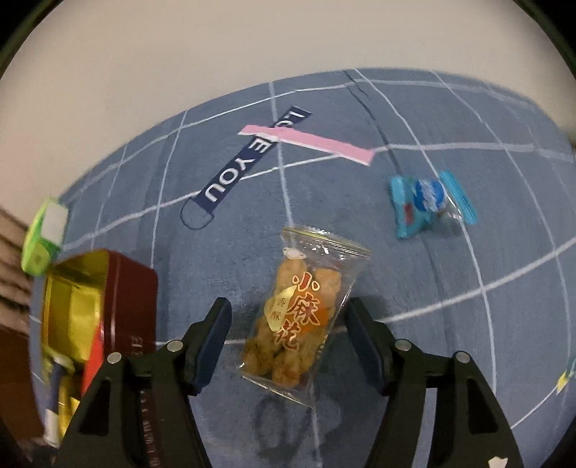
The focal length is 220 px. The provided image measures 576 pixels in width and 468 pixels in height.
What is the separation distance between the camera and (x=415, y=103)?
175 mm

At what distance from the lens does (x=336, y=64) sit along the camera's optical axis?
0.22 meters

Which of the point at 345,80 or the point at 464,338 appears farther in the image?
the point at 345,80

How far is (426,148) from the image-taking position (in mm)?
150

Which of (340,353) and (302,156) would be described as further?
(302,156)

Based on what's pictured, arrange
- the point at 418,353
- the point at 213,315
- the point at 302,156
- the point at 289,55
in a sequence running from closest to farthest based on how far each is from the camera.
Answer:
the point at 418,353
the point at 213,315
the point at 302,156
the point at 289,55

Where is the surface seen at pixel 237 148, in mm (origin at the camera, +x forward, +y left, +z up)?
(192, 47, 90)

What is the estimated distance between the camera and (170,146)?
0.23 metres

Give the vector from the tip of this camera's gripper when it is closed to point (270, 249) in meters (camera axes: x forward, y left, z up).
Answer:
(0.016, 0.012, 0.033)

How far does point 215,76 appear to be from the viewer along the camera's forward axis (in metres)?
0.22

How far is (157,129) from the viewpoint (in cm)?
25.8

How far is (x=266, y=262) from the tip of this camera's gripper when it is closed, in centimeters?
3.2

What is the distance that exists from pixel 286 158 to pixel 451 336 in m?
0.18

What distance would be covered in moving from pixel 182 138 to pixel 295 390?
10.87 inches

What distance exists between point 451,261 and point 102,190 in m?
0.41

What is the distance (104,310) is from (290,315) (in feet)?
0.38

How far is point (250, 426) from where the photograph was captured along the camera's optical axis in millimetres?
103

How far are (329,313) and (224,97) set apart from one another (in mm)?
296

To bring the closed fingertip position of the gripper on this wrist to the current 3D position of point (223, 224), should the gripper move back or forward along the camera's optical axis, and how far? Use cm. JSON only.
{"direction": "forward", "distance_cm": 3.2}

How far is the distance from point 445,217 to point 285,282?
0.12 meters

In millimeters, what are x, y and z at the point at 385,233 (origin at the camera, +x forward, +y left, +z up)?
(132, -63, 7)

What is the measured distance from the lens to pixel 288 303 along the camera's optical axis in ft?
0.35

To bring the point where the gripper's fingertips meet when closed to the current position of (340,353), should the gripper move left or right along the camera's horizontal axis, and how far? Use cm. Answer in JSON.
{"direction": "right", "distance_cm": 2.9}

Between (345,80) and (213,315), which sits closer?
(213,315)

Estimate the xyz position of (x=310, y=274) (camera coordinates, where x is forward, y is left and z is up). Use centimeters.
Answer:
(11.4, -1.2, -1.6)

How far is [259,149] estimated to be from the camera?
7.30 inches

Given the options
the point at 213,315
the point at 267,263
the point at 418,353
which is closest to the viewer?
the point at 418,353
